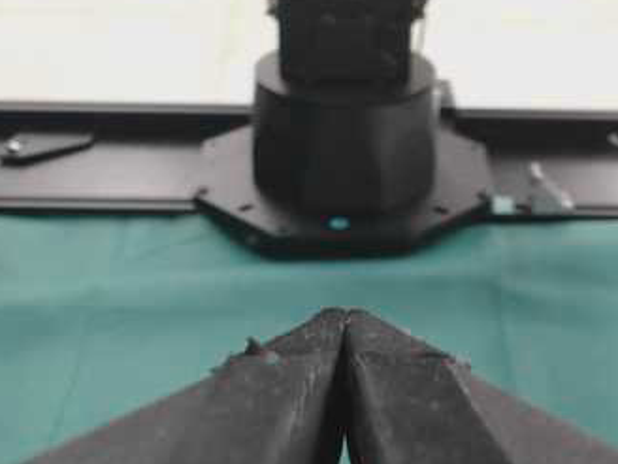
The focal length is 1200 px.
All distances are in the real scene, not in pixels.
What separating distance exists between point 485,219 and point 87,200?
24.6 cm

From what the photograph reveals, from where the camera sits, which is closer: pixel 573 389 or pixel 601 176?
pixel 573 389

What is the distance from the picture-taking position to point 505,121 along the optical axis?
86.5cm

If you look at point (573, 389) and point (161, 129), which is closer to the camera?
point (573, 389)

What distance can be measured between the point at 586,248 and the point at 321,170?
0.535 feet

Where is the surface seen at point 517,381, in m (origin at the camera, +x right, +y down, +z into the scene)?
(0.104, 0.075, 0.596)

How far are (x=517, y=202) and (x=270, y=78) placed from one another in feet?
0.574

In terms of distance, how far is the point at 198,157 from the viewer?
810 millimetres

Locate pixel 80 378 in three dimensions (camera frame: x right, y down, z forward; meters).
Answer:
(-0.115, 0.073, 0.600)

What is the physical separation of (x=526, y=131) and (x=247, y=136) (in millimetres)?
208

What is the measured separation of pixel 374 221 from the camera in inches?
27.94

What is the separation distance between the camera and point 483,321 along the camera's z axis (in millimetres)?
644

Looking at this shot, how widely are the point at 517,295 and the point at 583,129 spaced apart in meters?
0.238

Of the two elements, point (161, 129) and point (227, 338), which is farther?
point (161, 129)

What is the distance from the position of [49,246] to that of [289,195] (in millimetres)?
144

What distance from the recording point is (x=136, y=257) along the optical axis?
2.289ft

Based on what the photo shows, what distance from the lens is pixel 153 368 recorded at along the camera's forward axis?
0.607 m

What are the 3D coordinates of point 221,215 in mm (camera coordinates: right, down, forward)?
(-52, -9, 719)

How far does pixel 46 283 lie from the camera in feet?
2.195

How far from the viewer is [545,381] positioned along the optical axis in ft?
1.962

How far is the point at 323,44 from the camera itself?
2.232 feet
